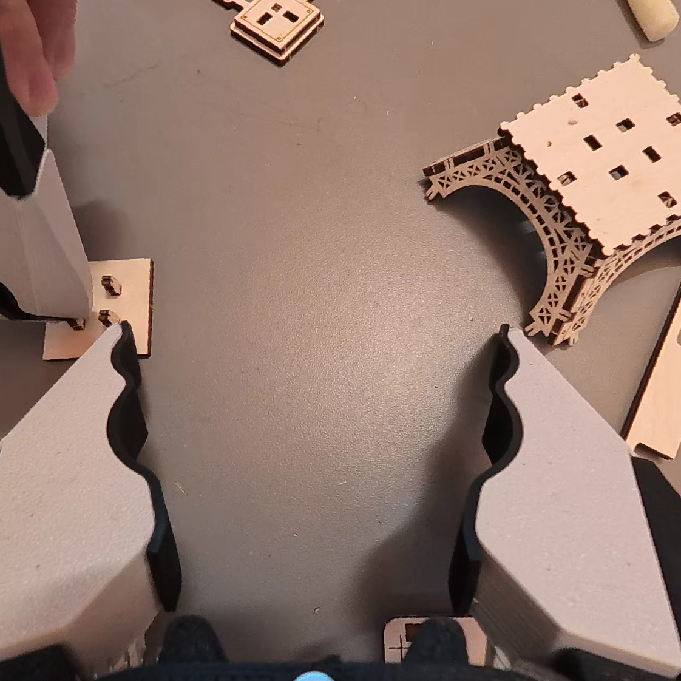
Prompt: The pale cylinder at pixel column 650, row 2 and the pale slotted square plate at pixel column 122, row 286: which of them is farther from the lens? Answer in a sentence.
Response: I'd go with the pale cylinder.

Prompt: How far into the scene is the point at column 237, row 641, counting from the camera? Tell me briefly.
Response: About 0.125m from the camera.

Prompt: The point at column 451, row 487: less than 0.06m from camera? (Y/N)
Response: N

